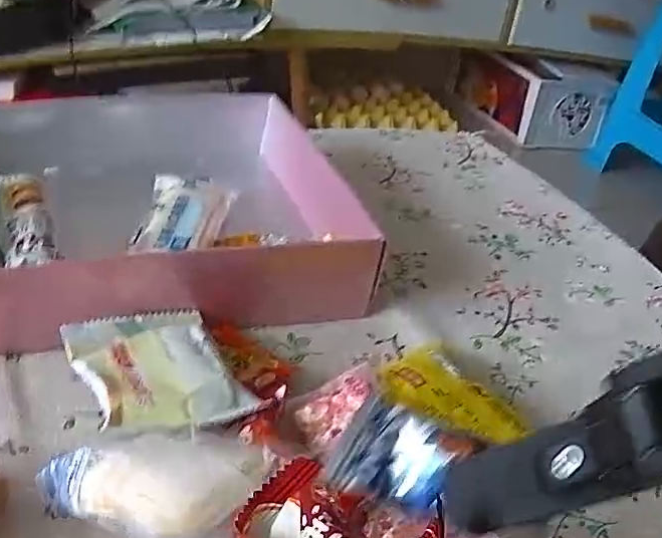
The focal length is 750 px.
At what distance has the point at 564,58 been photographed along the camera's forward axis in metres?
1.47

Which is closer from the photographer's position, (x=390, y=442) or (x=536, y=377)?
(x=390, y=442)

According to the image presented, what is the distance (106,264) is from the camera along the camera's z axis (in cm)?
30.6

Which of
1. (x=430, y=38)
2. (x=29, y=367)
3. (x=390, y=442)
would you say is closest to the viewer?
(x=390, y=442)

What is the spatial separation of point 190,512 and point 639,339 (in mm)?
284

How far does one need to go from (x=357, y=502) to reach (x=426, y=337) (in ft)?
0.69

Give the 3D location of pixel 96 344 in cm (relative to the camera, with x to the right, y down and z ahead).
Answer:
(-9.6, 2.9, 29.8)

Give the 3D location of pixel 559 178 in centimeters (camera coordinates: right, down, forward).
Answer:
(43.3, -18.6, 139.4)

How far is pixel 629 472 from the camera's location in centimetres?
11.3

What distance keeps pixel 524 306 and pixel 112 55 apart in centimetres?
90.2

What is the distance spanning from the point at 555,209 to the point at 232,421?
33.4cm

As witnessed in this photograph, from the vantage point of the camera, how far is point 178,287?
325mm

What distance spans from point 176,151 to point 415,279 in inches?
7.43

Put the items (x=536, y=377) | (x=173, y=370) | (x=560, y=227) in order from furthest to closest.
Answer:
(x=560, y=227) → (x=536, y=377) → (x=173, y=370)

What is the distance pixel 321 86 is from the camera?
1.44 m

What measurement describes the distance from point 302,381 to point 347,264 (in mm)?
62

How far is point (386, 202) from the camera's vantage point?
0.48 m

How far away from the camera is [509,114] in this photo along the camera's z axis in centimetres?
151.7

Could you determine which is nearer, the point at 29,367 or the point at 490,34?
the point at 29,367

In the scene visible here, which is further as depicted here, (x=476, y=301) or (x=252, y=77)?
(x=252, y=77)

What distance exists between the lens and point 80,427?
0.28 meters

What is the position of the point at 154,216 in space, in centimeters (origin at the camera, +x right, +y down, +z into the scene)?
(-9.2, -2.9, 38.7)

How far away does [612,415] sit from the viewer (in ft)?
0.38
